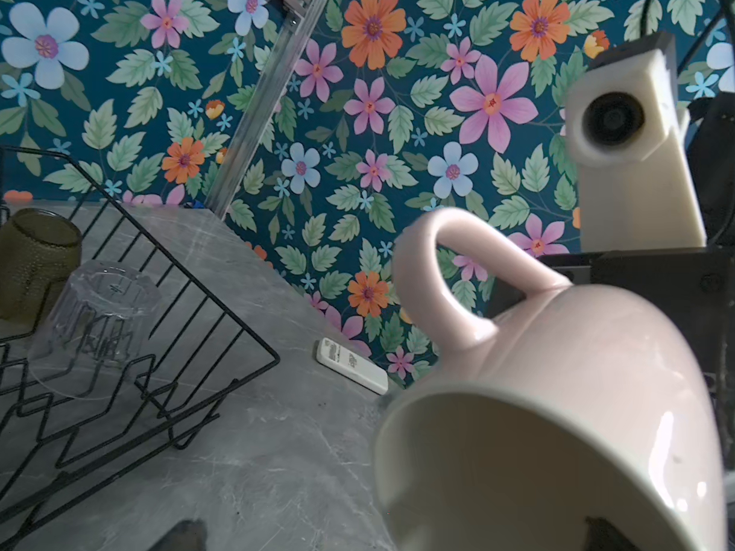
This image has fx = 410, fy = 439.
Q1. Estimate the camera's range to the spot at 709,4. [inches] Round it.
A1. 22

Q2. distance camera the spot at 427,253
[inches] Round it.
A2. 4

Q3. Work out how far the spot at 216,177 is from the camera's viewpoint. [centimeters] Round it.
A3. 87

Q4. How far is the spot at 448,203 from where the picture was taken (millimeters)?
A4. 728

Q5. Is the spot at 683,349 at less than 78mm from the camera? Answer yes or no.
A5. no

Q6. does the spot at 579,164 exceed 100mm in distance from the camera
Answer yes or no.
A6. yes

